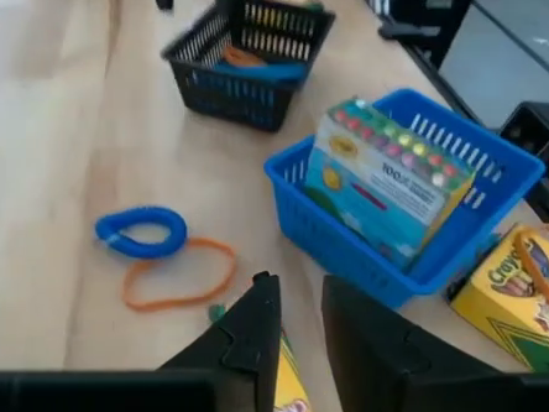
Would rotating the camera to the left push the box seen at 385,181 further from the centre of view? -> yes
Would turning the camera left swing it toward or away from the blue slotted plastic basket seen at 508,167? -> away from
